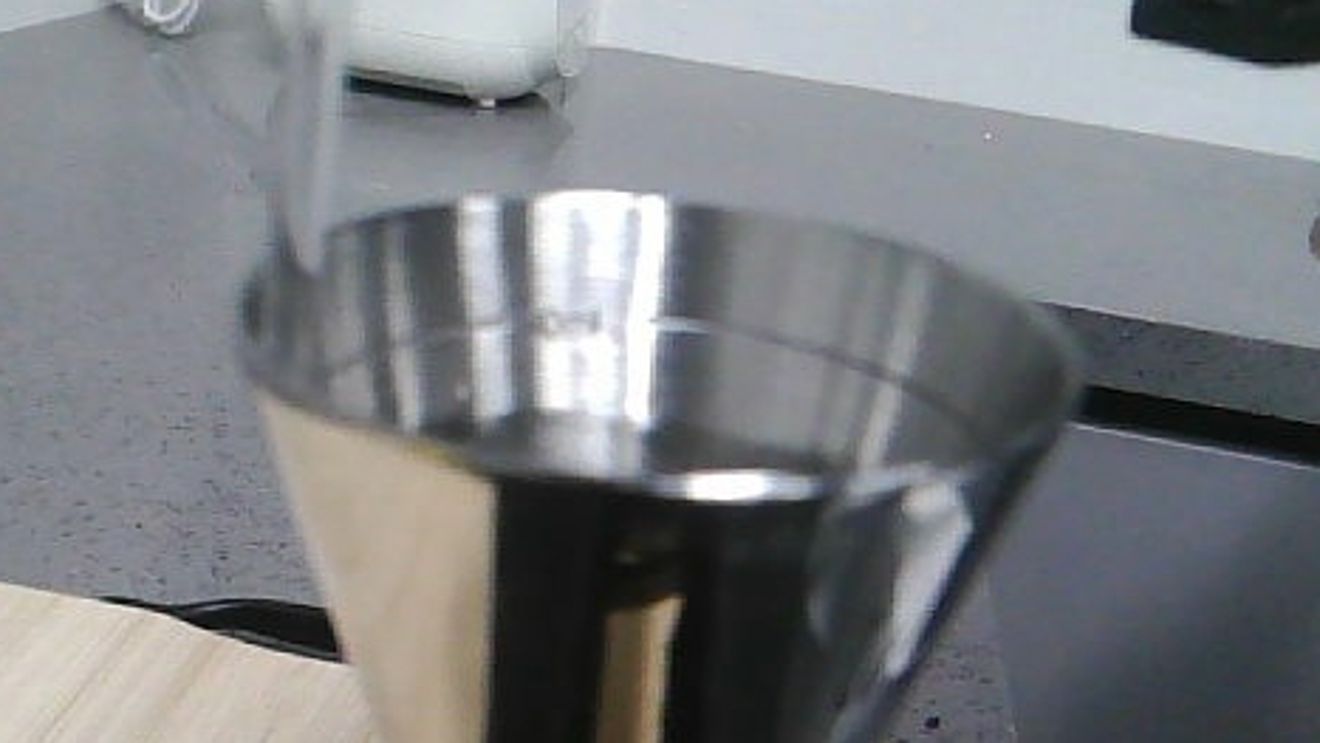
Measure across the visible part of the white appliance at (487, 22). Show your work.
Physical size ~ 16.9 cm
Edges: (354, 22), (589, 22)
Apparent size = 589 - 354 = 235 px
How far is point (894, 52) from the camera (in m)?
1.22
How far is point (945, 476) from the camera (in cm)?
6.9
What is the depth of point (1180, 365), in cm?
71.4
